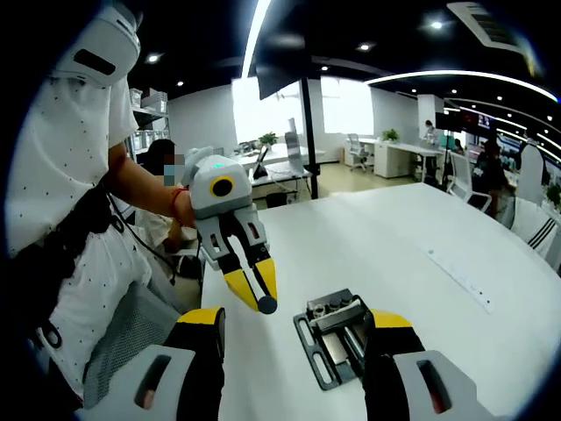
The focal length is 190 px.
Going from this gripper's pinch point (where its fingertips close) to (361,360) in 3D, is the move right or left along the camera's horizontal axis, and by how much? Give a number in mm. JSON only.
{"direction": "right", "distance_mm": 97}

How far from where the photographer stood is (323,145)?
4.322 meters

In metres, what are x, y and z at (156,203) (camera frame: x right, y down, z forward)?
(-0.241, -0.033, 0.276)

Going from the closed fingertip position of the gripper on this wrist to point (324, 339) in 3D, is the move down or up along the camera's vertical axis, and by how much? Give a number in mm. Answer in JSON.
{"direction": "down", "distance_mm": 122}

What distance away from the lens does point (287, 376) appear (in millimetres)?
213

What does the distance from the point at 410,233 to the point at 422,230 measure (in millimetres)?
60

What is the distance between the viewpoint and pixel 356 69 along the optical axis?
3.405 metres

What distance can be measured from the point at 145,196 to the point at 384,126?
18.111 feet

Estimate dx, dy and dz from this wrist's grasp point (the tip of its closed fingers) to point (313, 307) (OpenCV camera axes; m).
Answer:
(0.037, 0.080, 0.158)

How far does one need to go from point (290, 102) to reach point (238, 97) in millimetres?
1211

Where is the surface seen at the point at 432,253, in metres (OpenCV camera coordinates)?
(0.402, 0.087, 0.403)

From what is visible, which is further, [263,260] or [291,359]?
[291,359]

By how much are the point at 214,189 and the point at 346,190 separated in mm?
2888

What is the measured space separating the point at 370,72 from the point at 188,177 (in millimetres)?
5519

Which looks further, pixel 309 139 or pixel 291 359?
pixel 309 139

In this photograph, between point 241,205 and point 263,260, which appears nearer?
point 263,260

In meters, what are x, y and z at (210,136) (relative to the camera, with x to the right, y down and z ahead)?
(-1.791, -1.962, 3.688)

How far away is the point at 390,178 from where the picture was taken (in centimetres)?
332.3

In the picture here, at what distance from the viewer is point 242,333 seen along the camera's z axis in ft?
0.950

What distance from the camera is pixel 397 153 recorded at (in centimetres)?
307.0

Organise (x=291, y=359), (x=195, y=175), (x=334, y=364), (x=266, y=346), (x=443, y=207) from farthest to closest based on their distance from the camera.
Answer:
(x=443, y=207), (x=266, y=346), (x=291, y=359), (x=334, y=364), (x=195, y=175)

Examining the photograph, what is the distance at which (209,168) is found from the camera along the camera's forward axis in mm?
188

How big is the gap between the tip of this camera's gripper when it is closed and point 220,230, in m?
0.138

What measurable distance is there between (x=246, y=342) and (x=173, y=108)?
15.898 feet

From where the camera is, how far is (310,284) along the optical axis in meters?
0.388

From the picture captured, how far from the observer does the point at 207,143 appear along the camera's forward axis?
12.253ft

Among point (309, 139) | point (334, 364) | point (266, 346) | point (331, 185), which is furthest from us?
point (331, 185)
